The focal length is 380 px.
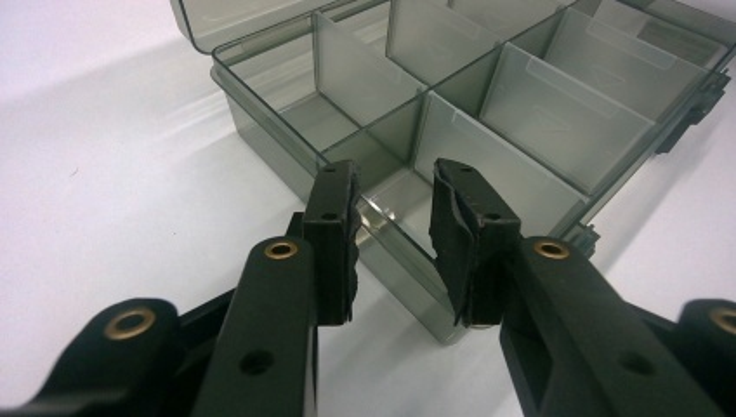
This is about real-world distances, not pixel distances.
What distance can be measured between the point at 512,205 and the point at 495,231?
62 mm

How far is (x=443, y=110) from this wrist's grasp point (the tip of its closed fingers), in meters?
0.04

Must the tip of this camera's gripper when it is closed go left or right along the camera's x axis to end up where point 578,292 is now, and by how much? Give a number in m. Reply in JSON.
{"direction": "right", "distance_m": 0.023}

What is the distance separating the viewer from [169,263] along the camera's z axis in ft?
0.44

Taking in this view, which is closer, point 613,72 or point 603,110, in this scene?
point 603,110

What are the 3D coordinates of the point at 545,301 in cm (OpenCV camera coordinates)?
(2.8, 1.4, 5.8)

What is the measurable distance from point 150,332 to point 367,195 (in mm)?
109

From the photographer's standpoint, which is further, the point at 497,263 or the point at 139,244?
the point at 139,244

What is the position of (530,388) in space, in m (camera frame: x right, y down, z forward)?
(0.027, 0.030, 0.063)

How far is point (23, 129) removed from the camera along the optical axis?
0.17 m

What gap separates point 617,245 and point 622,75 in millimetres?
80

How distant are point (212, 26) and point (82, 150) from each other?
0.08 meters

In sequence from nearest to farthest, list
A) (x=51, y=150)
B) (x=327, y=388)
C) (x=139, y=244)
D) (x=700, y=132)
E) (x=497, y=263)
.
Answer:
(x=497, y=263) < (x=327, y=388) < (x=139, y=244) < (x=51, y=150) < (x=700, y=132)

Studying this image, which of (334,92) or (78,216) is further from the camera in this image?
(334,92)

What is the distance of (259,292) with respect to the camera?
2.30 inches

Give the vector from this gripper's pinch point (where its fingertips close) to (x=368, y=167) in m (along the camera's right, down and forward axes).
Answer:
(-0.010, -0.017, 0.029)

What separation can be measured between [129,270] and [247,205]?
1.83 inches

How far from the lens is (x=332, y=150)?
11.5 cm

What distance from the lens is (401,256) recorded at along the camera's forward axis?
89 mm

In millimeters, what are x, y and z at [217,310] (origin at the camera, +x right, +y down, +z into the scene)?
(-26, 18, 66)

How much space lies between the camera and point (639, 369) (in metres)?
0.05

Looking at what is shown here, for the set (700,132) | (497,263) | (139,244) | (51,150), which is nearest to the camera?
(497,263)

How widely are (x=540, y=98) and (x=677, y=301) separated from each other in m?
0.09

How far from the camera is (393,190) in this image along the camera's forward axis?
15.7 centimetres

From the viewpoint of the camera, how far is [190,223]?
0.14 m

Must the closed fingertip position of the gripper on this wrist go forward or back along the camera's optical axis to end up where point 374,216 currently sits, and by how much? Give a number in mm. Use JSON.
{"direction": "back", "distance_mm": 20}

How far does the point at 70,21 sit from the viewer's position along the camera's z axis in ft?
0.70
